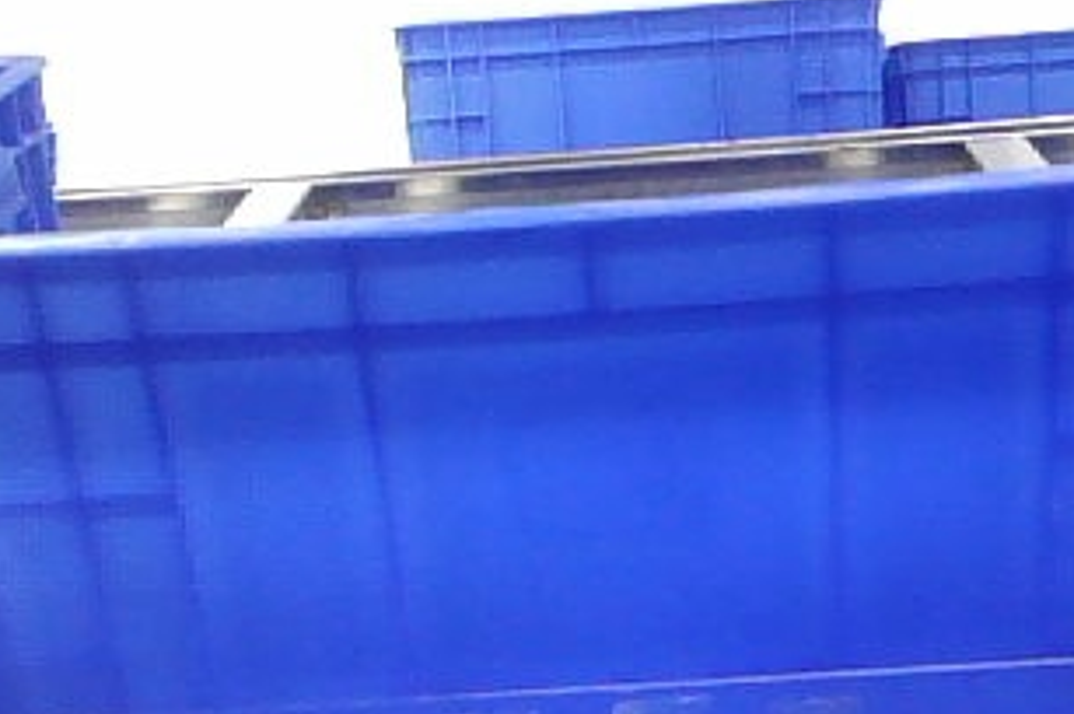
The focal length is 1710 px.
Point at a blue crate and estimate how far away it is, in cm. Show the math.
Pixel: (785, 64)
Edges: (407, 95), (881, 60)
Apparent size = √((881 − 407)² + (95 − 60)²) = 475 px
Physical size ≈ 40.5 cm
Distance from the camera = focal length × physical size ÷ apparent size = 1710 × 40.5 ÷ 475 = 145.8 cm
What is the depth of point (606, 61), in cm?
146.1
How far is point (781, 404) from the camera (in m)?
0.51
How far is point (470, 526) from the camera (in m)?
0.52
